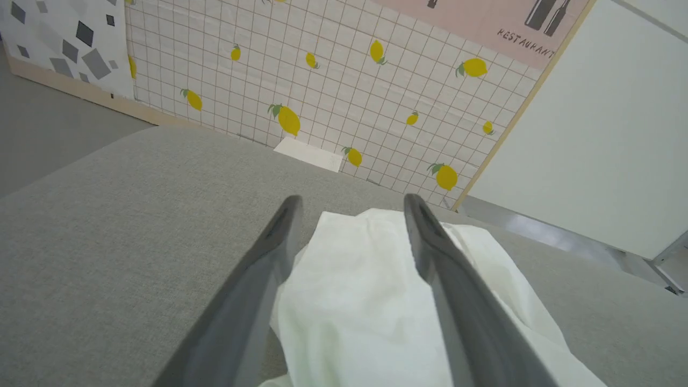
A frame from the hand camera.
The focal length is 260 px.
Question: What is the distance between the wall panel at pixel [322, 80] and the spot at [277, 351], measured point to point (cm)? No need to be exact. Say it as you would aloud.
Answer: Eighty centimetres

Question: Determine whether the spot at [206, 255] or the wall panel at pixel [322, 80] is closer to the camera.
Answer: The spot at [206, 255]

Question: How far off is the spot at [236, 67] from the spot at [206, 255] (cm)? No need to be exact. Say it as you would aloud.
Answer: Eighty centimetres

